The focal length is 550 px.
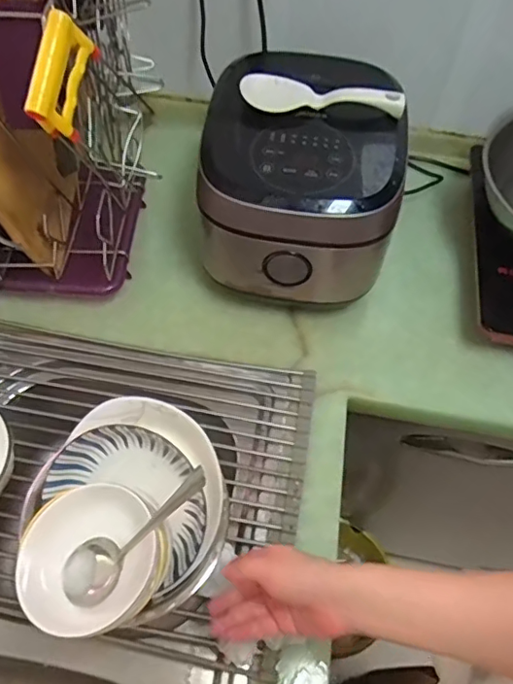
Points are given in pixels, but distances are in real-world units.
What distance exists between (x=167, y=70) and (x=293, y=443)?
27.49 inches

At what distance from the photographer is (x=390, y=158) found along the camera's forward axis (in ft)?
2.125

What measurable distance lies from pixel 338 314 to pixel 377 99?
287mm

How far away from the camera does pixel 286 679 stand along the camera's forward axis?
0.530 metres

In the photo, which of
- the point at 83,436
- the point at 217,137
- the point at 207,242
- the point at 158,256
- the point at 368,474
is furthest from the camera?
the point at 368,474

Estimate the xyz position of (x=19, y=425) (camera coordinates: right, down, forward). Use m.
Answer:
(-0.285, 0.100, 0.662)

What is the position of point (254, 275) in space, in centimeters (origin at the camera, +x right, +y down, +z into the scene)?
(-0.3, -8.6, 71.2)

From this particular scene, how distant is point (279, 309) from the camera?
0.779 metres

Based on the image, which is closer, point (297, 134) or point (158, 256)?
point (297, 134)

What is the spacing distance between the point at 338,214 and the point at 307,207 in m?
0.036

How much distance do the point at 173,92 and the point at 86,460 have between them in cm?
72.6

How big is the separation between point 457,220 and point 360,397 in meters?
0.387

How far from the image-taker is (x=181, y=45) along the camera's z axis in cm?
91.7

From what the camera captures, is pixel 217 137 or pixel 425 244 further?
pixel 425 244

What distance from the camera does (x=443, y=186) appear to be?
37.71 inches

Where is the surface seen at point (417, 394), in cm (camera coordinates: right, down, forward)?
(21.2, 7.0, 72.5)

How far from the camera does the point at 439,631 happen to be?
0.415 m

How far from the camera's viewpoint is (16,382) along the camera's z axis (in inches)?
27.55

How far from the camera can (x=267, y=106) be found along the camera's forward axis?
67.8 centimetres

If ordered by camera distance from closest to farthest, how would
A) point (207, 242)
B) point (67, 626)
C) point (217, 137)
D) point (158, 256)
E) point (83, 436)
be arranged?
point (67, 626)
point (83, 436)
point (217, 137)
point (207, 242)
point (158, 256)

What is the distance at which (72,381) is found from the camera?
0.703 meters

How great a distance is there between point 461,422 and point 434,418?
0.112 ft
